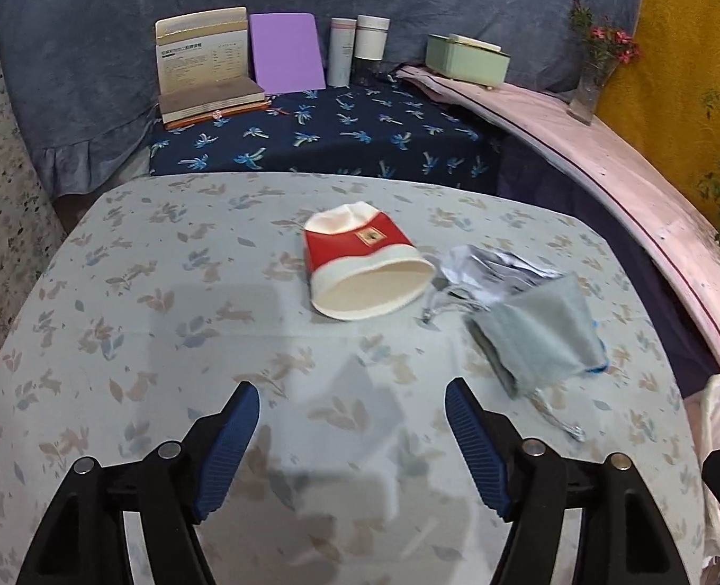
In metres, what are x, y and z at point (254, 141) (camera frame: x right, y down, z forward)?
(-0.165, -0.239, 0.455)

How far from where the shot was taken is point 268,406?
0.177m

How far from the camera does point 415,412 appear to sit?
0.185 metres

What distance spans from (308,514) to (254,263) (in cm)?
18.8

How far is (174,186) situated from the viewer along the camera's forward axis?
0.322 meters

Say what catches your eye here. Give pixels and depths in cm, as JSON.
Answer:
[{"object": "grey drawstring pouch", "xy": [534, 333], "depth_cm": 21.1}, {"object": "purple board", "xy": [285, 53], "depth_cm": 59.5}, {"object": "floral table", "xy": [190, 323], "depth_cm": 20.7}]

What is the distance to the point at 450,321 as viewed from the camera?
9.18 inches

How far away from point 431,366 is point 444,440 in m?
0.051

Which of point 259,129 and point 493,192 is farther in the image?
point 493,192

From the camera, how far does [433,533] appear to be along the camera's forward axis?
0.137m

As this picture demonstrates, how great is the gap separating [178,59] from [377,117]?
0.456m

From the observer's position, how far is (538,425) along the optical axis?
0.601ft

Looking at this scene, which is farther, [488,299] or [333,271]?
[488,299]

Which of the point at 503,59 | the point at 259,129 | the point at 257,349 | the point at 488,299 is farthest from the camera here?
the point at 503,59

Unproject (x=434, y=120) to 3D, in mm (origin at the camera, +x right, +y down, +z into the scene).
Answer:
(161, -367, 617)

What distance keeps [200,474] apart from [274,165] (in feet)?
1.475

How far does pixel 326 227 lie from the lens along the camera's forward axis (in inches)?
9.54

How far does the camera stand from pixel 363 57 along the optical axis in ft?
2.242
